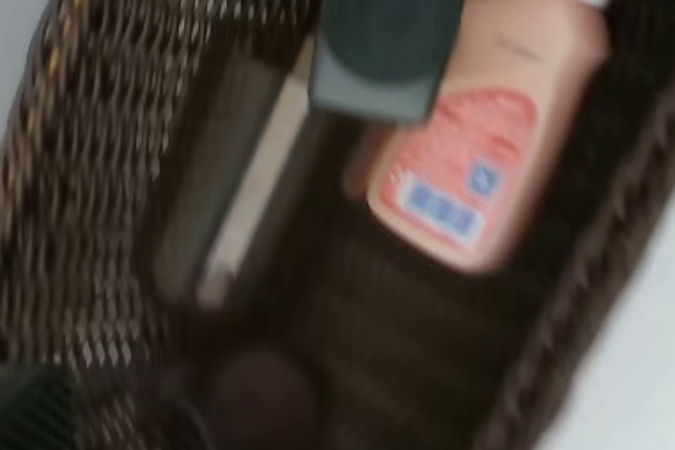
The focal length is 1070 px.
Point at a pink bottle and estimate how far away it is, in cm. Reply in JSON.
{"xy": [456, 185], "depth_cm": 33.3}
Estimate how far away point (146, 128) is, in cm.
37.0
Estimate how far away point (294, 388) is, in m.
0.40
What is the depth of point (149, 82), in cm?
36.2
